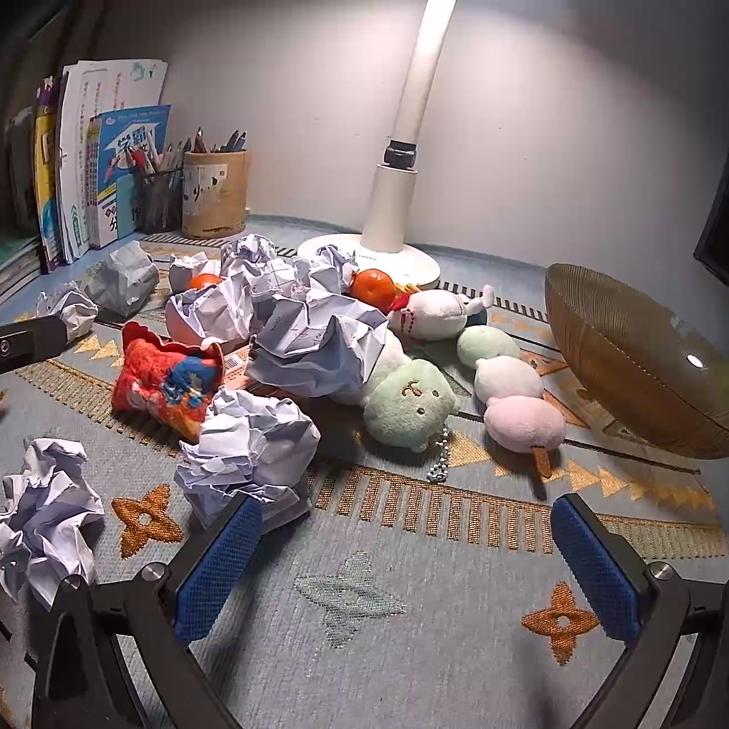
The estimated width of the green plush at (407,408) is 2.0 inches.
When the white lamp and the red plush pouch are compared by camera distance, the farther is the white lamp.
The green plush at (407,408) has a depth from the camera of 6.9 inches.
